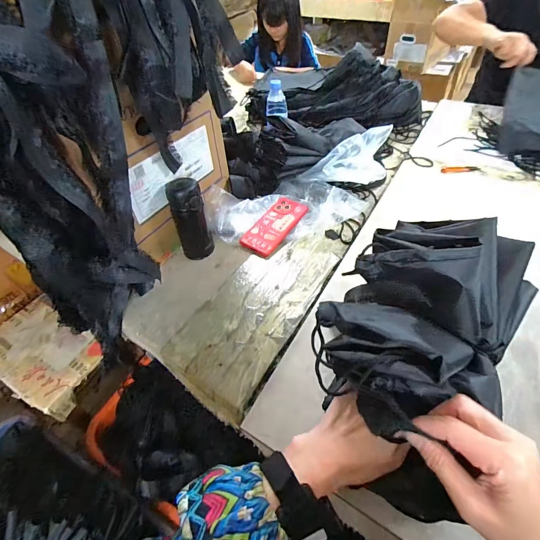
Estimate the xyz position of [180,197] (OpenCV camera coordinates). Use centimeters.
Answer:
(-15.4, -13.0, 54.5)

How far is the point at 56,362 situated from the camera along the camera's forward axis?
811 millimetres

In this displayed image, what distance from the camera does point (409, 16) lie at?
1.673 m

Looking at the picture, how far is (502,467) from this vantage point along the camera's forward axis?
22.9cm

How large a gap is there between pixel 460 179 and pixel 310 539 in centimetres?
76.9

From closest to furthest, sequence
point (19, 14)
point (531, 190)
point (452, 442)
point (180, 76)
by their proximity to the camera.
point (452, 442), point (19, 14), point (180, 76), point (531, 190)

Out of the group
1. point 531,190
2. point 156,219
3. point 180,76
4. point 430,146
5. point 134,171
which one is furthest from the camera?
point 430,146

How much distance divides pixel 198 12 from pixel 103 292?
0.455m

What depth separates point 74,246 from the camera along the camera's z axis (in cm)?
45.2

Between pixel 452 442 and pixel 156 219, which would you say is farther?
pixel 156 219

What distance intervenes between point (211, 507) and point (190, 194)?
43.4cm

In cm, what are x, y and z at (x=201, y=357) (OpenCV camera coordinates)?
(-10.6, 13.1, 51.1)

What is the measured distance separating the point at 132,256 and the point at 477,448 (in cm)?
49.4

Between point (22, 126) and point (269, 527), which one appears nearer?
point (269, 527)

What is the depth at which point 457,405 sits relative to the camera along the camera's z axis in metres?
0.270

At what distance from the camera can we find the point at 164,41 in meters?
0.407

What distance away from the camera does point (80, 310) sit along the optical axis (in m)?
0.529

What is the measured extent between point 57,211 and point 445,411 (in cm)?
48.6

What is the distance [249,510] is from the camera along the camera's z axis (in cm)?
28.0

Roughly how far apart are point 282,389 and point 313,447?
0.445ft

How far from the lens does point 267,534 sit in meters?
0.276

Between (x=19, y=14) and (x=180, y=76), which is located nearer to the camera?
(x=19, y=14)

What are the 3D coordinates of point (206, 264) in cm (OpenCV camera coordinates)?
(-12.8, -1.6, 64.7)
